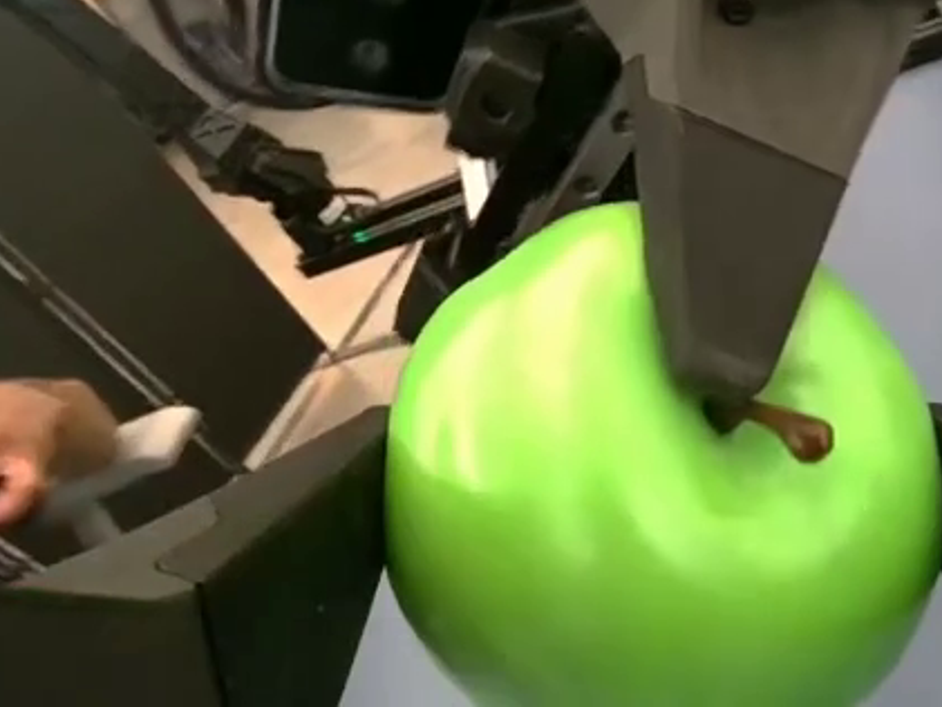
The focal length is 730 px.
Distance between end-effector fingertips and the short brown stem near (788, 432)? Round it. Approximately 3cm.
